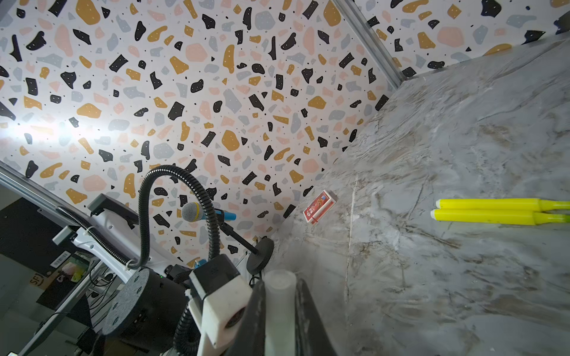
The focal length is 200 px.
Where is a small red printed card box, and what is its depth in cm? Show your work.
Location: (323, 202)
Edges: (306, 220), (330, 194)
Size in the image = √((330 - 306)² + (220 - 194)²) = 35 px
Physical size ≈ 9.1 cm
Depth = focal length × physical size / size in the image = 200 × 9.1 / 35 = 52.0 cm
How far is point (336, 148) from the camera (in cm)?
73.4
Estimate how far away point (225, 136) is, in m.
0.674
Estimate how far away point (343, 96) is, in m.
0.701
